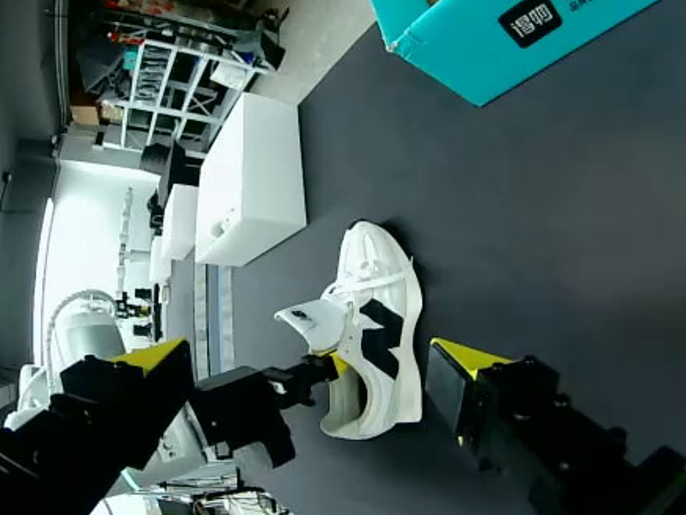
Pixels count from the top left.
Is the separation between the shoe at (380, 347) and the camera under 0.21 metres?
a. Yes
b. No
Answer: b.
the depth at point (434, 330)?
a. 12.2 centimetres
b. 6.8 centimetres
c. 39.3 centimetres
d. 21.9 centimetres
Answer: c.
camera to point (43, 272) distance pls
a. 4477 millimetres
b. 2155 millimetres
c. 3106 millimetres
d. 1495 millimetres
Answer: c.
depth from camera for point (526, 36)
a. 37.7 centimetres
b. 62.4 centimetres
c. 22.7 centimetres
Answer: c.
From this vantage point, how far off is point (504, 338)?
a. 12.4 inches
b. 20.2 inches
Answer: a.
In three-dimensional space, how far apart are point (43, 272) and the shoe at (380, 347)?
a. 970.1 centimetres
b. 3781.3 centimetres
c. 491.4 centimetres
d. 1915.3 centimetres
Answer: c.
